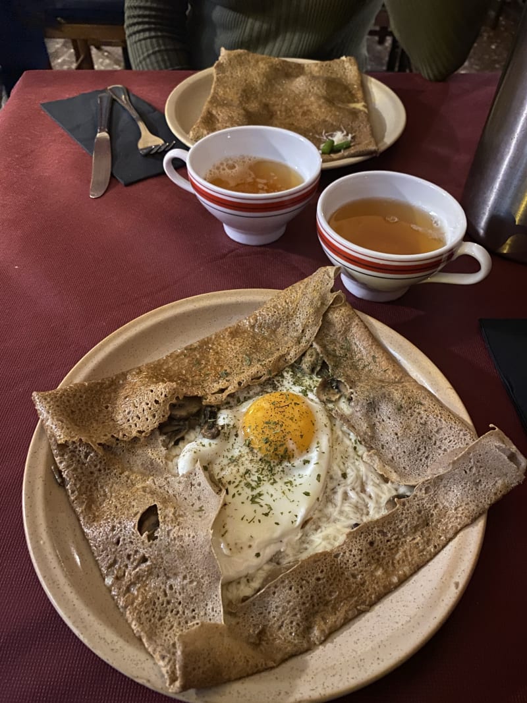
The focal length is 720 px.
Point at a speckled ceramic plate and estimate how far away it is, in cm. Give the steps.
Location: (373, 92)
Endpoints: (166, 103), (404, 119)
Apparent size = sqrt((404 - 166)^2 + (119 - 103)^2) = 239 px
True size: about 24.8 cm
Depth = focal length * true size / apparent size = 720 * 24.8 / 239 = 74.7 cm
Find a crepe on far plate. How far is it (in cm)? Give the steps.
Location: (290, 101)
Endpoints: (213, 86), (367, 113)
Apparent size = sqrt((367 - 213)^2 + (113 - 86)^2) = 156 px
True size: about 16.2 cm
Depth = focal length * true size / apparent size = 720 * 16.2 / 156 = 74.8 cm
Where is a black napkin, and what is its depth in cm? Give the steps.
Location: (119, 132)
Endpoints: (42, 103), (180, 165)
Apparent size = sqrt((180 - 42)^2 + (165 - 103)^2) = 151 px
True size: about 15.6 cm
Depth = focal length * true size / apparent size = 720 * 15.6 / 151 = 74.4 cm
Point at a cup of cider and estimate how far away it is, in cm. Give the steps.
Location: (394, 234)
Endpoints: (317, 213), (490, 259)
Apparent size = sqrt((490 - 317)^2 + (259 - 213)^2) = 179 px
True size: about 14.8 cm
Depth = focal length * true size / apparent size = 720 * 14.8 / 179 = 59.5 cm
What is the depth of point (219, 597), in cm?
44.5
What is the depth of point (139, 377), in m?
0.529
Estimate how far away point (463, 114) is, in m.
0.796
